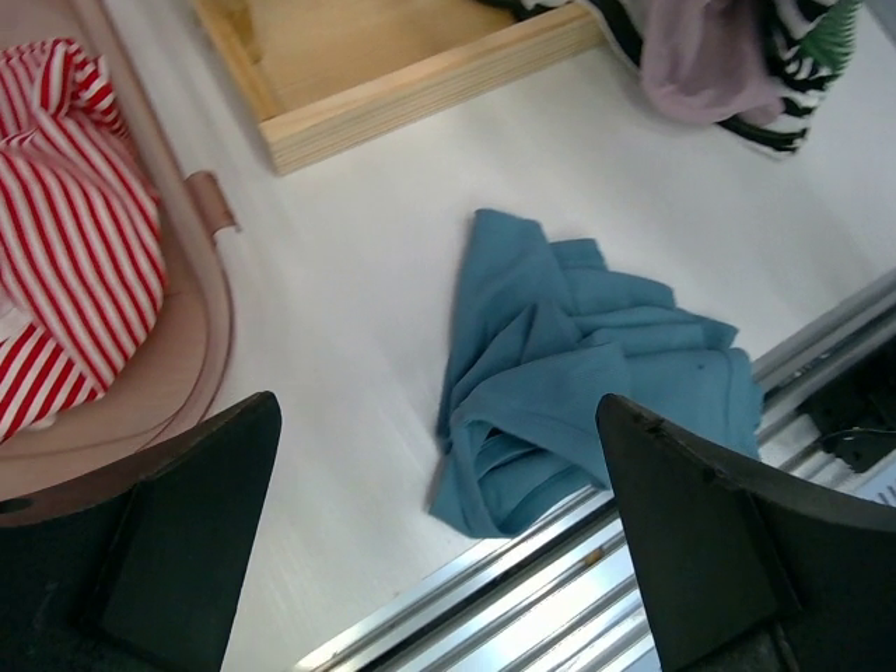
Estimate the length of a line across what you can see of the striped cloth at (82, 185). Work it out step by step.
Actual span ≈ 20.8 cm
Edge pixels: (82, 51), (82, 402)
Span in the image = 402 - 51 = 351 px
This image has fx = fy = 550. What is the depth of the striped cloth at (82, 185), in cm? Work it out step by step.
Depth = focal length × actual span / span in the image = 550 × 20.8 / 351 = 32.6 cm
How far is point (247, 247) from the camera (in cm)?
41.0
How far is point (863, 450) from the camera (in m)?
0.436
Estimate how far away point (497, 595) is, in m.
0.380
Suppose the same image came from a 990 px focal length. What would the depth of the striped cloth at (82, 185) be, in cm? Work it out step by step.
Depth = focal length × actual span / span in the image = 990 × 20.8 / 351 = 58.7 cm
